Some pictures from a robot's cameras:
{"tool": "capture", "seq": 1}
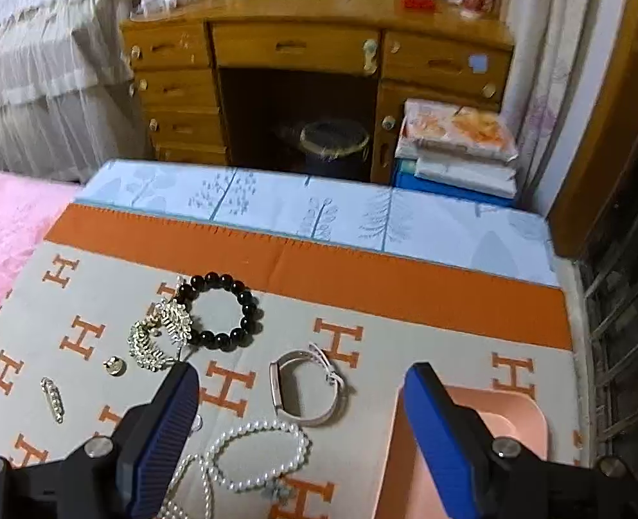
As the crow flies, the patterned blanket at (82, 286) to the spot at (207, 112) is 96.7 cm.
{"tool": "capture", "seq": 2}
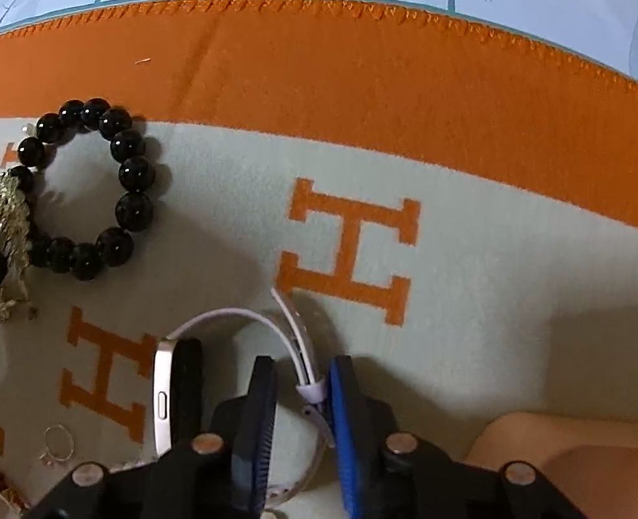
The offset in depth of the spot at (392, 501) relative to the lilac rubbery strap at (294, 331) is -6.1 cm.
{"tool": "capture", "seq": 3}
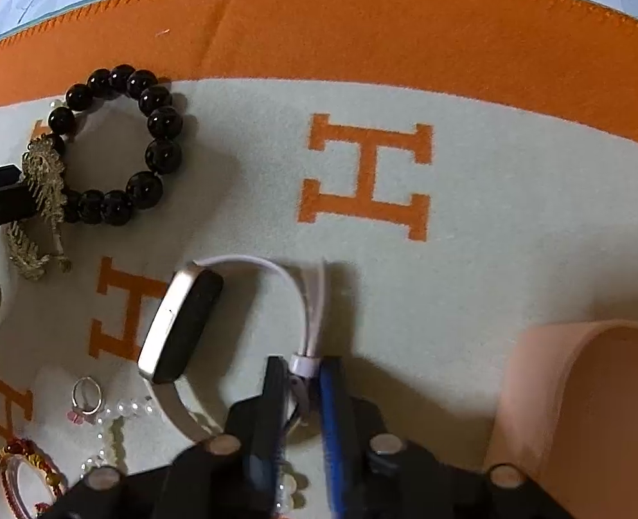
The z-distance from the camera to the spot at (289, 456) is 12.7 cm.
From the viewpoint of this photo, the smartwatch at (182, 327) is 12.7 cm away.
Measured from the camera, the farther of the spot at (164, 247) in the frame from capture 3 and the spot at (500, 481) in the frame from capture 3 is the spot at (164, 247) in the frame from capture 3.
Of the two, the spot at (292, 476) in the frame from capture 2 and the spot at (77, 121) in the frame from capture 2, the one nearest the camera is the spot at (292, 476) in the frame from capture 2.
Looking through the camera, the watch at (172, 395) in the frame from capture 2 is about 11.6 cm away.
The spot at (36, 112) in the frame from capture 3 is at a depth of 18.3 cm.
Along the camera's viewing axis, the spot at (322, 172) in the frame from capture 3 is 14.1 cm out.
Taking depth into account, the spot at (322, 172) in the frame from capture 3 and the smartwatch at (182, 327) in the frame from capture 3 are 7.4 cm apart.
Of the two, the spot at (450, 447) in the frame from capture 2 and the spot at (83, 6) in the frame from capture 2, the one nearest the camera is the spot at (450, 447) in the frame from capture 2.
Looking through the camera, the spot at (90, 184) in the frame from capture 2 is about 15.2 cm away.
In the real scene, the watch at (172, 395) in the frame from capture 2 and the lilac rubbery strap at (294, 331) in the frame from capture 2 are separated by 4.6 cm, point to point.
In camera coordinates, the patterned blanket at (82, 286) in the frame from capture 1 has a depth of 40.0 cm.
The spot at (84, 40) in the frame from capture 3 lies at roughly 18.6 cm from the camera.
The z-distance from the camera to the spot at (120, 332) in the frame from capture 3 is 14.7 cm.
